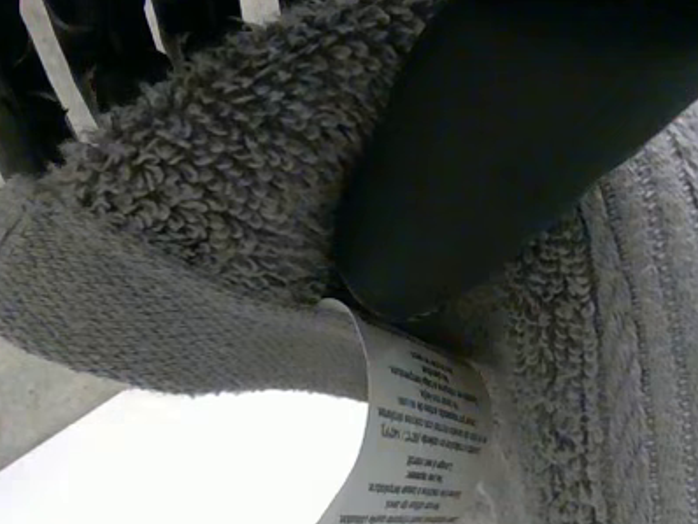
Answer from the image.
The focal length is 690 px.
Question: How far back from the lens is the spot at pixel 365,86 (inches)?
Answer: ~3.7 inches

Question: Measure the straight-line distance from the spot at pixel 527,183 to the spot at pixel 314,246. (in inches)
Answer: ~1.3 inches

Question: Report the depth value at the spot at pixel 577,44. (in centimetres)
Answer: ~7.1 centimetres

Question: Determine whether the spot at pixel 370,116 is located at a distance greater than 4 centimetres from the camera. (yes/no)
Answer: yes

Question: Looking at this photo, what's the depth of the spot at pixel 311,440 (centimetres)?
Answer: ~50.9 centimetres

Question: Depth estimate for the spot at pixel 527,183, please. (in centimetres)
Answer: ~8.4 centimetres

